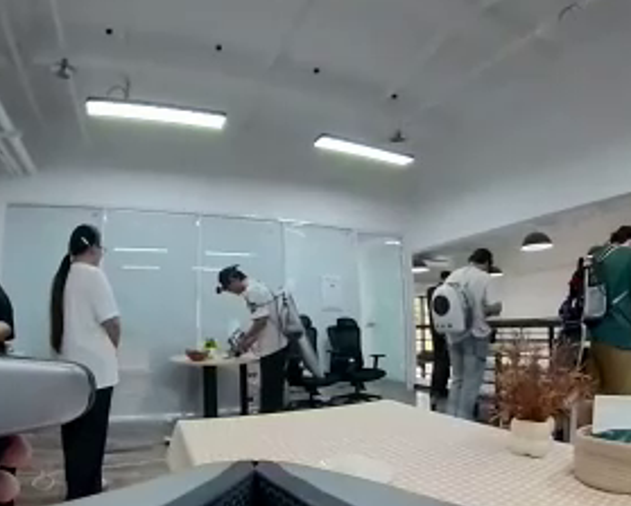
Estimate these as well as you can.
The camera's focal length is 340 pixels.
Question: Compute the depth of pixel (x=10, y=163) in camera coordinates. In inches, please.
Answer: 100.5 inches, roughly.

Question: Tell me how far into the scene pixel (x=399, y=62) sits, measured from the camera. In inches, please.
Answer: Maybe 135.7 inches.

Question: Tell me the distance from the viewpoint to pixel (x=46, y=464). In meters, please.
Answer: Close to 1.680 meters.

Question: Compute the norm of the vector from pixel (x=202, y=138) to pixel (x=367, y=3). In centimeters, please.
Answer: roughly 231.3 centimeters

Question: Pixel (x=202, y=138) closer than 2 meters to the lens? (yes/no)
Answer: no

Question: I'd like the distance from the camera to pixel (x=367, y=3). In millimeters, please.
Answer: That's 2711 millimeters.

